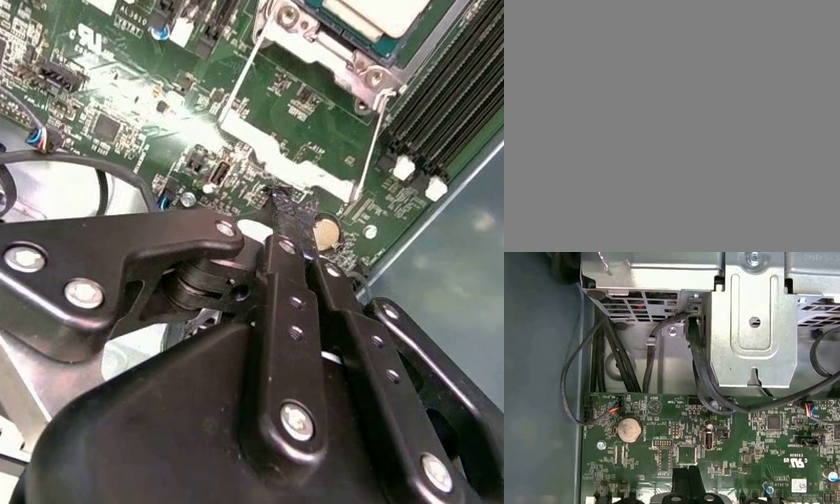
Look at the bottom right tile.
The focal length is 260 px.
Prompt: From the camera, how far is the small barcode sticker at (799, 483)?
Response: About 22.5 centimeters.

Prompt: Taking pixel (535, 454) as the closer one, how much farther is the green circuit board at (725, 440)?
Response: About 7.7 centimeters.

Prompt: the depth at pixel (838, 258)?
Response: About 14.5 centimeters.

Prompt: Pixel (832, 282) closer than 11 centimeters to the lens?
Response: No.

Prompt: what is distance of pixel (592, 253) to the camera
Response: About 14.4 centimeters.

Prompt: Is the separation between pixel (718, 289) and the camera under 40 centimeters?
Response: Yes.

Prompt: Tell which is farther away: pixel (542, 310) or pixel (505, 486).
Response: Pixel (542, 310).

